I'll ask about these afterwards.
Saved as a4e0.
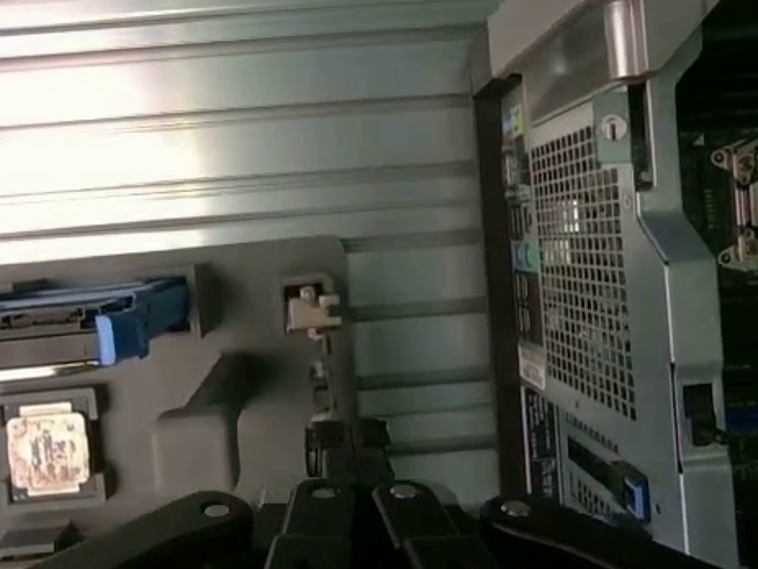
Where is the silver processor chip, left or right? Left
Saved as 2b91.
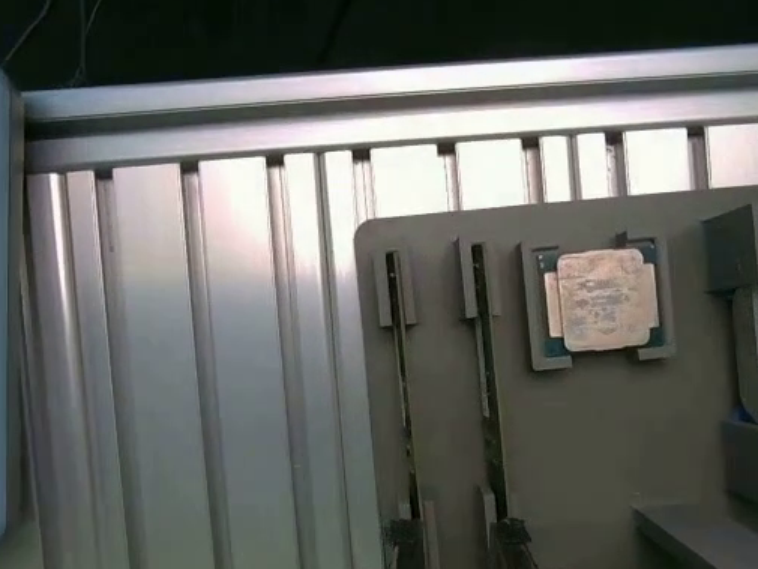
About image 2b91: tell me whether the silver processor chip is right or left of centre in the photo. Right
